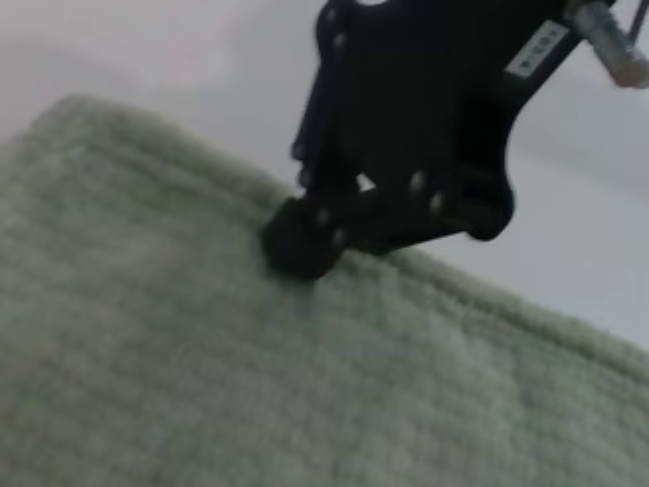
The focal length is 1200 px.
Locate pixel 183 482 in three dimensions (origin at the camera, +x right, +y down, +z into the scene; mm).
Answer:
(-35, 60, 312)

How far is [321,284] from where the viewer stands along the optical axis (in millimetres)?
368

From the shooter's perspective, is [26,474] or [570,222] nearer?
[26,474]

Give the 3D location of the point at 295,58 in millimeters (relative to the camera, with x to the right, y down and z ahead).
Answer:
(-11, -70, 451)

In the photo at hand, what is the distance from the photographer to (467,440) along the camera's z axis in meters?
0.34

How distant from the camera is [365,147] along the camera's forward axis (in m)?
0.31

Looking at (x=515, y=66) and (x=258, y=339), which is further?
(x=258, y=339)

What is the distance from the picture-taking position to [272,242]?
1.187 feet

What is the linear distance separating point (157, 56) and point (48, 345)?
13.8cm

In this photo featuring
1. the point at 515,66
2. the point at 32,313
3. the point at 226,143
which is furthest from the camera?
the point at 226,143

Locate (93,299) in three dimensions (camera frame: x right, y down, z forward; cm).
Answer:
(-6.4, 1.6, 34.3)

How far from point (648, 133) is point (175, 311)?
0.23 m

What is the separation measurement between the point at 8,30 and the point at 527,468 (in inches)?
8.99

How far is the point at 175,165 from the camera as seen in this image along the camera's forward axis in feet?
1.25

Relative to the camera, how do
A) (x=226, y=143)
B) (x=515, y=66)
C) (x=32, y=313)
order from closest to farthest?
1. (x=515, y=66)
2. (x=32, y=313)
3. (x=226, y=143)

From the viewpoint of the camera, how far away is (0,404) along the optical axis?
31.4 centimetres

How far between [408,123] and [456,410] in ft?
0.31

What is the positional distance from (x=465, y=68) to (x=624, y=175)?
0.19 meters

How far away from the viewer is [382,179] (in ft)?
1.02

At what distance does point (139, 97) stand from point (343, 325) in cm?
11.4

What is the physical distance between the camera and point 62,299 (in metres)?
0.34

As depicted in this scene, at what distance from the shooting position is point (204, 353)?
0.34 m

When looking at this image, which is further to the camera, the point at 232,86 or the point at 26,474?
the point at 232,86
